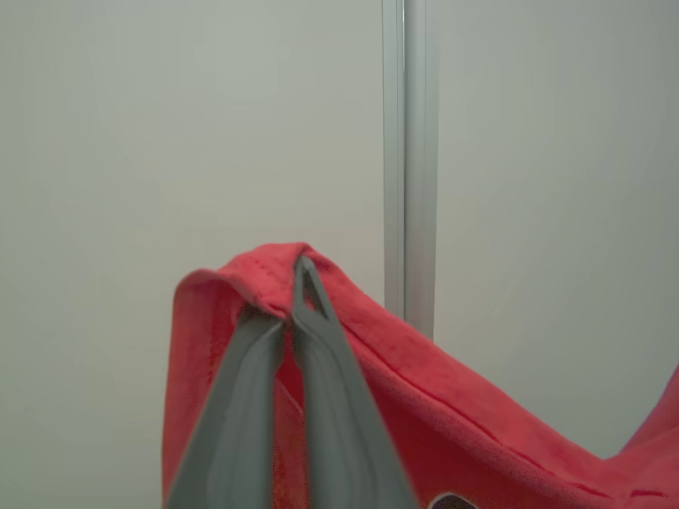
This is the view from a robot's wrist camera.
Input: Roughly how far is the upright metal post at column 408, row 162 from pixel column 236, row 132 in the actual scene, in millimeters?
Output: Looks like 203 mm.
Input: Let me know the depth of the upright metal post at column 408, row 162. In millimeters, please.
Output: Estimated at 423 mm.
Input: Please report the distance between the lens and pixel column 429, row 293. In millimeters, please.
Output: It's roughly 451 mm from the lens.
Input: What's the camera's distance to pixel column 236, row 132, in millimeters?
Output: Somewhere near 341 mm.
Input: Please report the distance between the lens and the pale wall at column 55, row 176. In millimeters, please.
Output: Approximately 286 mm.
Input: Can you tell how far pixel column 12, row 426 is from the camera, in millimeters?
Output: I'd estimate 294 mm.
Input: i need the depth for pixel column 424, row 240
In millimeters, please.
Output: I'd estimate 441 mm.
